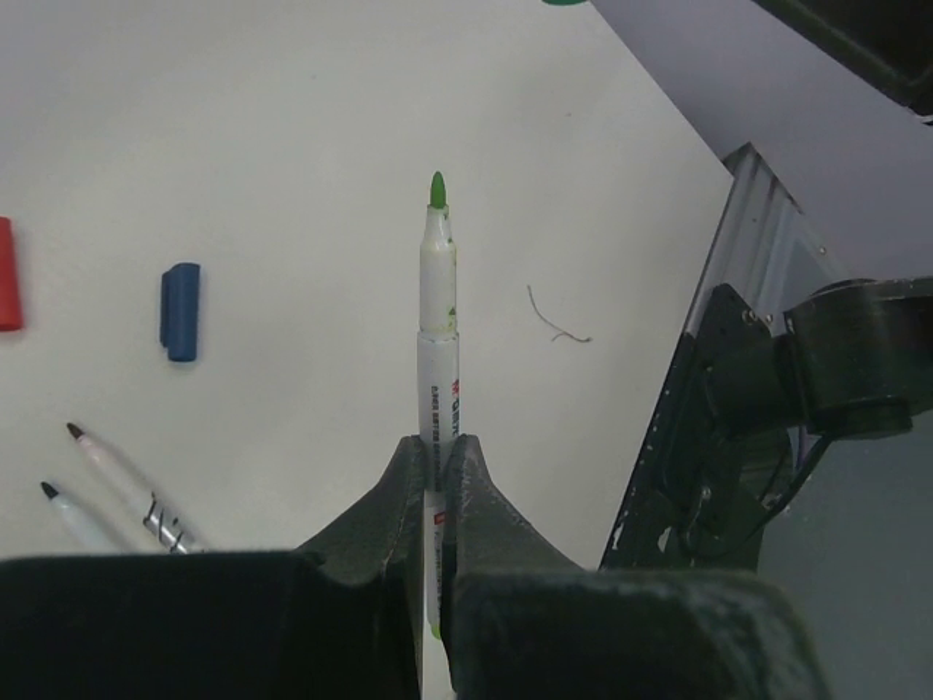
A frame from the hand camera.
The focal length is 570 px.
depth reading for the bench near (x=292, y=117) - 29.6 centimetres
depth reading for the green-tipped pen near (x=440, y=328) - 12.9 centimetres
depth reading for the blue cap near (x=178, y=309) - 23.3 centimetres
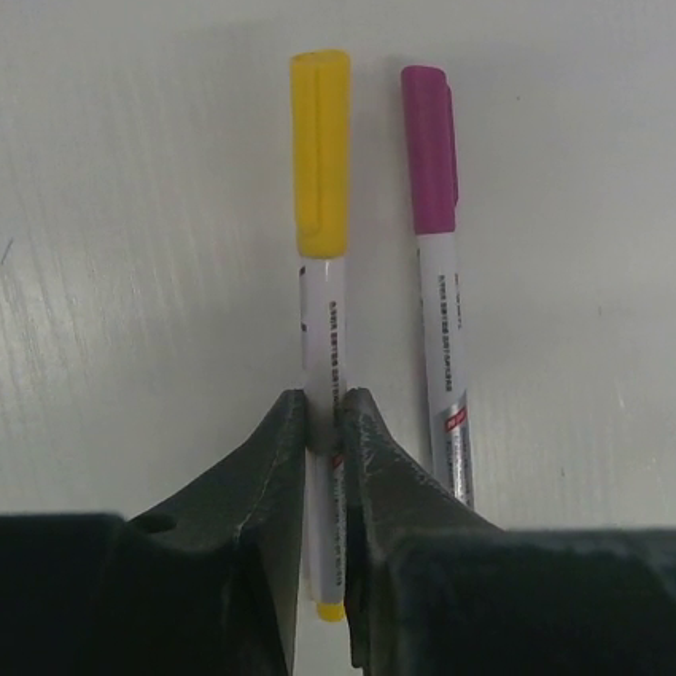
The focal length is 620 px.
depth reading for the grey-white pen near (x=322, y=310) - 13.1 centimetres
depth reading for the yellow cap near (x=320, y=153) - 11.6 centimetres
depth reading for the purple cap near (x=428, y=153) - 15.5 centimetres
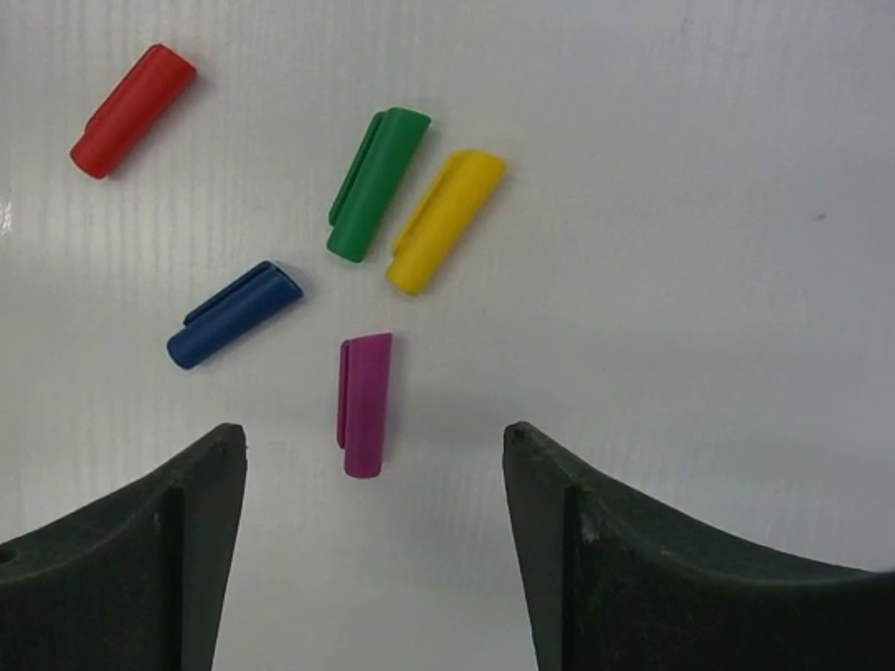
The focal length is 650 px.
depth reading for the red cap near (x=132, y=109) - 17.2 centimetres
